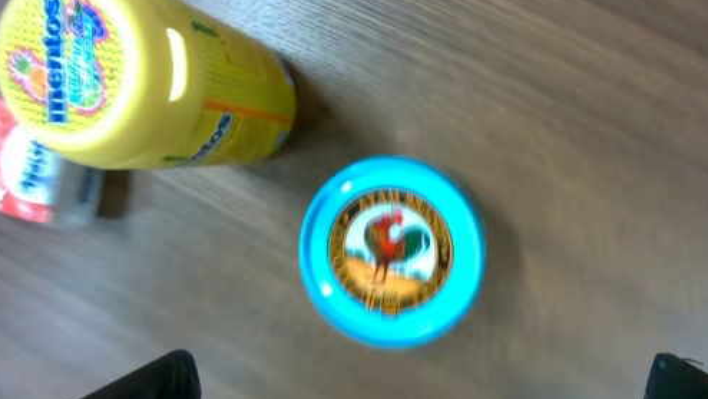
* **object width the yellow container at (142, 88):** 52 mm
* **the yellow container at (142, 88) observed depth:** 122 mm
